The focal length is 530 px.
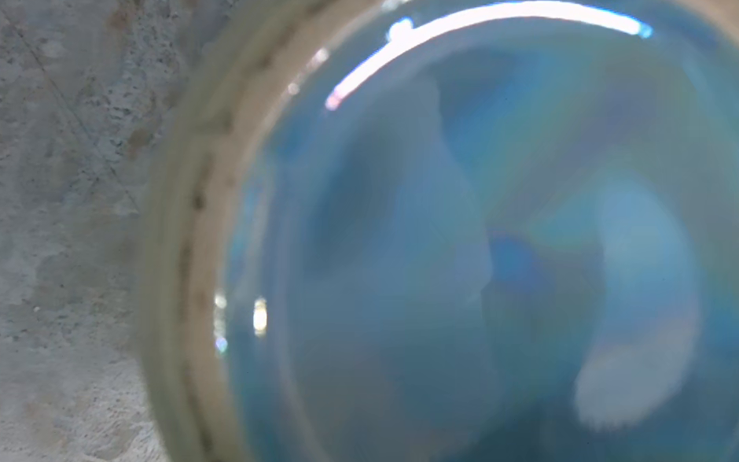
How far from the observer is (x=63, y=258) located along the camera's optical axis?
17.8 cm

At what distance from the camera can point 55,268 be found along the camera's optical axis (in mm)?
178

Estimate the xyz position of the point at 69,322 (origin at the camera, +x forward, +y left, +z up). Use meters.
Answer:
(0.178, 0.084, -0.026)

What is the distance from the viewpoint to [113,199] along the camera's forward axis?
17.7 centimetres

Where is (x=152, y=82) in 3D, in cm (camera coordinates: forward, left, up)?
(17.6, 5.9, 3.9)

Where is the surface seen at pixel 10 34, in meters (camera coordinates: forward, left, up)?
(0.179, 0.095, 0.050)

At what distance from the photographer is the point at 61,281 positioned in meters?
0.178

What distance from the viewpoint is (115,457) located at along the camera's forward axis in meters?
0.176

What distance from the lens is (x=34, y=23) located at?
0.179 m

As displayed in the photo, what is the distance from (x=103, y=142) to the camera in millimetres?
177

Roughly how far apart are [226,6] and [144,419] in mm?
116

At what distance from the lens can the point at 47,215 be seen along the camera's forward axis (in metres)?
0.178

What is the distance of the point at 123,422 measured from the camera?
0.176 meters

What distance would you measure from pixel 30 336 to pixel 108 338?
0.068ft
